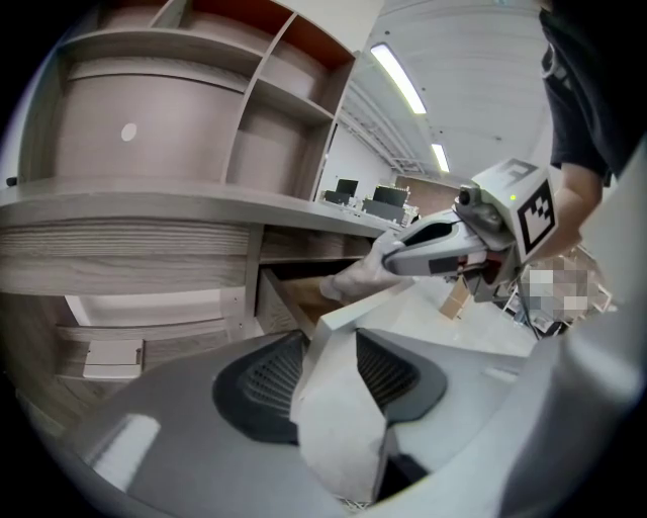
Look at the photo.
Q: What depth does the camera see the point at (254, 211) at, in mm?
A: The camera is 75 millimeters from the point at (254, 211).
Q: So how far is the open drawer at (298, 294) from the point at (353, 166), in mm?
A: Roughly 4432 millimeters in a straight line.
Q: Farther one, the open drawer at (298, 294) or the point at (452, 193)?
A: The point at (452, 193), I'd say.
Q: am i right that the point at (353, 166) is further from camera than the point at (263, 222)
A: Yes
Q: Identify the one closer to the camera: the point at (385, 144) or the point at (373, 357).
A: Should be the point at (373, 357).
